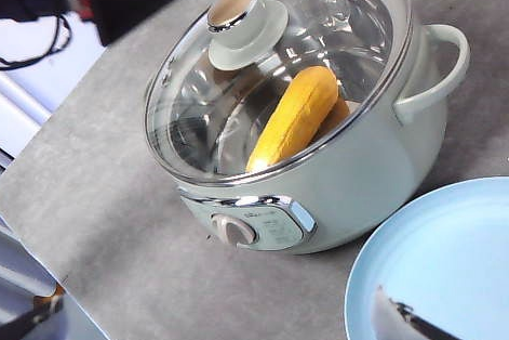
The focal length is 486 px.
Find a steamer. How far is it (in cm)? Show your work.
Location: (345, 186)
Endpoints: (208, 9), (406, 199)
Size in pixels = √((406 − 208)² + (199 − 9)²) = 274 px
Actual size ≈ 21.9 cm
Depth = focal length × actual size ÷ size in pixels = 486 × 21.9 ÷ 274 = 38.8 cm
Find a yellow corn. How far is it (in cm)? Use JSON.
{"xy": [293, 119], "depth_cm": 42.6}
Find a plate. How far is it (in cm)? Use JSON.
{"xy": [475, 272], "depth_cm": 36.2}
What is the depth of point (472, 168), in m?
0.413
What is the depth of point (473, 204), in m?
0.381
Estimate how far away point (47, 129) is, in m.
0.836
